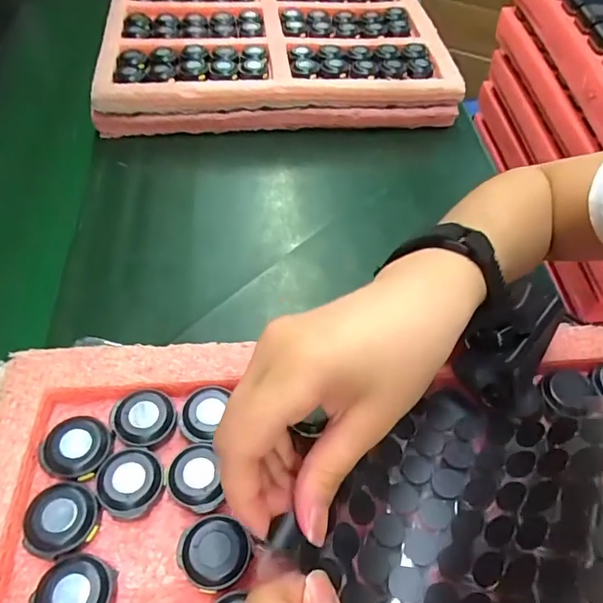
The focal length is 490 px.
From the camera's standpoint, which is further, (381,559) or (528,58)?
(528,58)

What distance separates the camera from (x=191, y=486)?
22.0cm

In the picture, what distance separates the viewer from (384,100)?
0.503 metres

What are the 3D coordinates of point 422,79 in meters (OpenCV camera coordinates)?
(0.125, -0.228, 0.505)

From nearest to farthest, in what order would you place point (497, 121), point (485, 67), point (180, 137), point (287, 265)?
point (287, 265) → point (180, 137) → point (497, 121) → point (485, 67)

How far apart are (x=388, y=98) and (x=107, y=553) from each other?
0.464 m

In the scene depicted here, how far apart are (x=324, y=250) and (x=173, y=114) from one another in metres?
0.213

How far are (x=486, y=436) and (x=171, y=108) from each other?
1.380 ft

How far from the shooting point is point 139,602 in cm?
20.1

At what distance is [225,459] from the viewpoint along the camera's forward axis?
0.544 ft

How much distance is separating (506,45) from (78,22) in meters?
0.802

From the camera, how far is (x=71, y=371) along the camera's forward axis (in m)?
0.246

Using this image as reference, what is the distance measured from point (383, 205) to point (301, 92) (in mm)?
145

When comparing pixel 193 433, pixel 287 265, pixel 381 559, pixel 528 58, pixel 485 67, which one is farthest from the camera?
pixel 485 67

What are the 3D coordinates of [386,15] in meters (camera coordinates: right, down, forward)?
(0.105, -0.352, 0.608)

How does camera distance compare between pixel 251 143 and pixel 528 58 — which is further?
pixel 528 58

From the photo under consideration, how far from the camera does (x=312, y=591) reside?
0.173 m

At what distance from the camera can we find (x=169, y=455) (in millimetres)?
239

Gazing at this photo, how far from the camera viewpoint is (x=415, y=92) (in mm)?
501

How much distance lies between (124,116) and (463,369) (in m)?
0.419

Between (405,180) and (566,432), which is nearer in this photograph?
(566,432)

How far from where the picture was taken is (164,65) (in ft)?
1.677

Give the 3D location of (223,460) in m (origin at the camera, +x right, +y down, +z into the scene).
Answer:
(-0.027, 0.055, 0.166)
